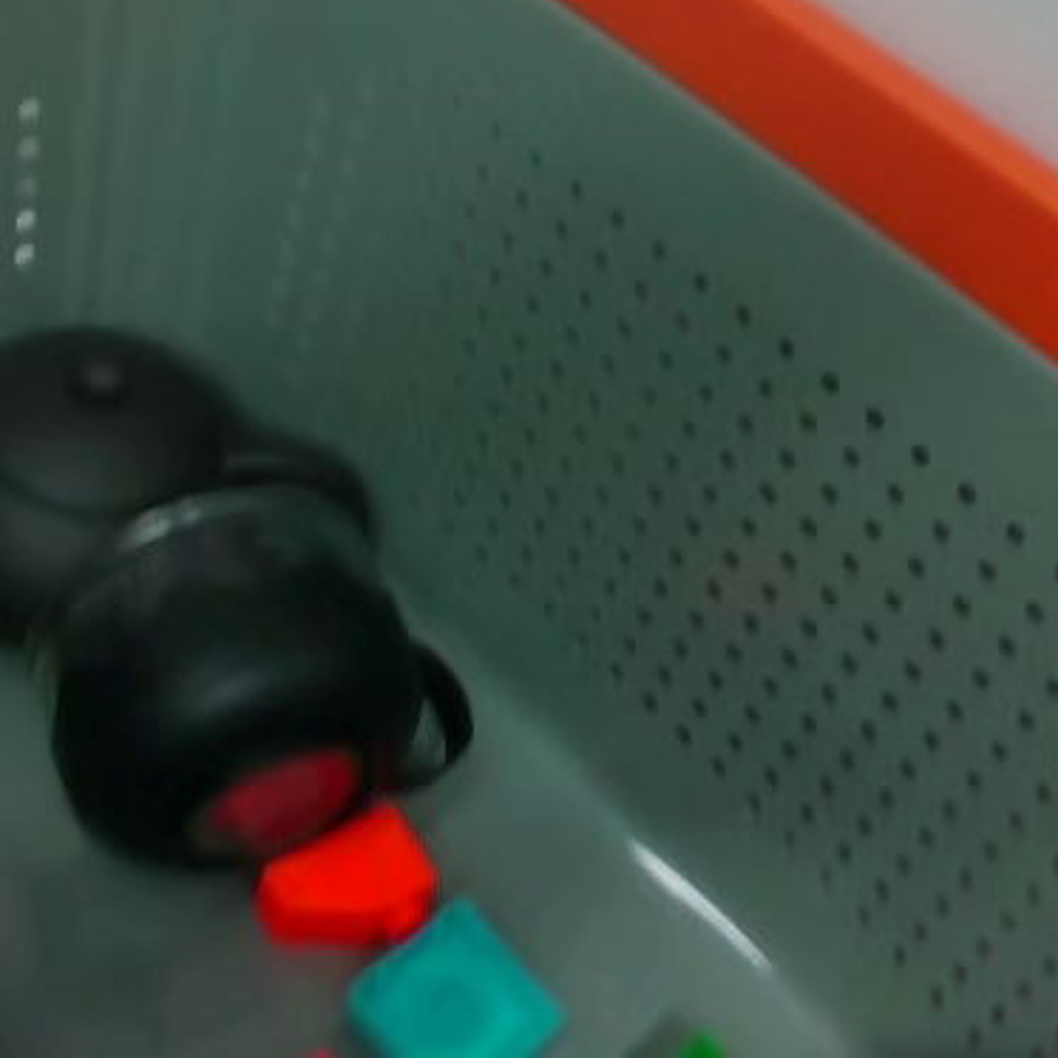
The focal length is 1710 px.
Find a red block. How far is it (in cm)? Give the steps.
Position in the image: (344, 872)
Edge pixels: (270, 936), (426, 854)
Apparent size = √((426 - 270)² + (936 - 854)²) = 176 px
Physical size ≈ 3.6 cm
Distance = focal length × physical size / apparent size = 1710 × 3.6 / 176 = 35.0 cm
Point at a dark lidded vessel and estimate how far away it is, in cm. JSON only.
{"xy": [251, 690], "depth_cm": 31.7}
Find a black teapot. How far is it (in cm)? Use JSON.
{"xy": [43, 466], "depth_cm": 36.1}
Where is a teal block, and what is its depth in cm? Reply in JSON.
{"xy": [455, 999], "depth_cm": 35.5}
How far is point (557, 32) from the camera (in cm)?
31.1
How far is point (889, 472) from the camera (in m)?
0.306
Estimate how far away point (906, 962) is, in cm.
35.6
